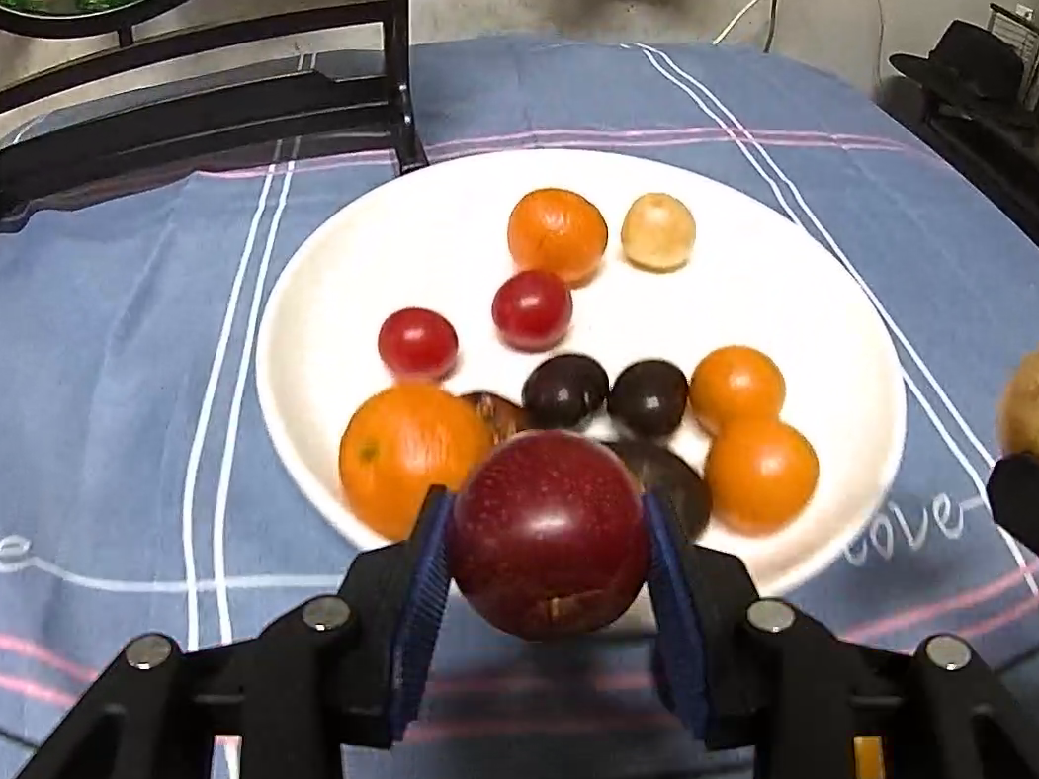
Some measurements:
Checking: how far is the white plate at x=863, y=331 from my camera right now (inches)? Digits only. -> 9.4
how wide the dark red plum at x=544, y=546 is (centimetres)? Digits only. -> 3.4
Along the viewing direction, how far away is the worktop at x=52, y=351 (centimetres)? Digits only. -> 22.8
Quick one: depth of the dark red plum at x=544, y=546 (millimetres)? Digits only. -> 93
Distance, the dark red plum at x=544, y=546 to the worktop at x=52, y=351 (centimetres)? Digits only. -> 28.0
